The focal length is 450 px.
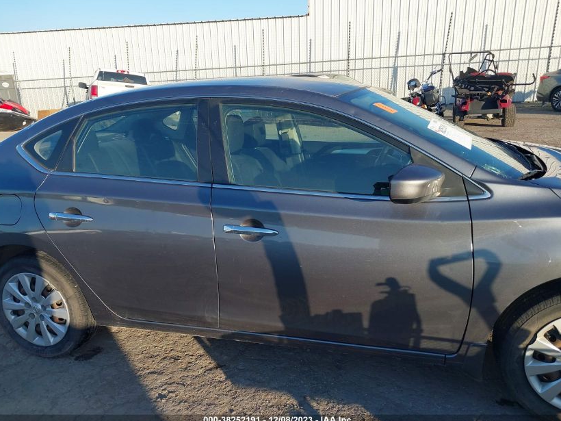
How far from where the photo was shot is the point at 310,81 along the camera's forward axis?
2856 millimetres

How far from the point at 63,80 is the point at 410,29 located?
1633 cm

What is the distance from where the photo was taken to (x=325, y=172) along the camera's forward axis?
8.03 feet

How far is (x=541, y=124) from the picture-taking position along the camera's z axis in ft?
40.5

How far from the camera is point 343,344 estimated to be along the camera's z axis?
246 cm

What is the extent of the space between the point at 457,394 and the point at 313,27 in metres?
19.8

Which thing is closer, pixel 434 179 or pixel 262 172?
pixel 434 179

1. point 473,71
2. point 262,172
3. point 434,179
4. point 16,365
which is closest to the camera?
point 434,179

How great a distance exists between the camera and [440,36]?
19238mm

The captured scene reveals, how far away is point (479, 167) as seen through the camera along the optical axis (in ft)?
7.44

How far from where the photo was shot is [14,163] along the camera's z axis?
288cm

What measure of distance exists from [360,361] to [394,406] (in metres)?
0.44

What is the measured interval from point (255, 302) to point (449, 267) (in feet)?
3.40

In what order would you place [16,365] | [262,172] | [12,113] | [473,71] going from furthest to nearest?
[12,113]
[473,71]
[16,365]
[262,172]

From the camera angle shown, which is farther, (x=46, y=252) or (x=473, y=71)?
(x=473, y=71)

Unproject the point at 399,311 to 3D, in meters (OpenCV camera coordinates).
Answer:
(0.61, 0.52, 2.30)

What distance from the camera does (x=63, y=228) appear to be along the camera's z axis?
8.83 ft

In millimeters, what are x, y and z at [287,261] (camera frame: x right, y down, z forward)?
(38, 268, 2340)

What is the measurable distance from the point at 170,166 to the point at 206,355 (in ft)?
4.25

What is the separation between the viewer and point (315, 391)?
2.61m

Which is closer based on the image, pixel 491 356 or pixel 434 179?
pixel 434 179

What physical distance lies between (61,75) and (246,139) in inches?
918

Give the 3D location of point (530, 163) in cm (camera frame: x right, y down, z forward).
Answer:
(151, -29, 270)
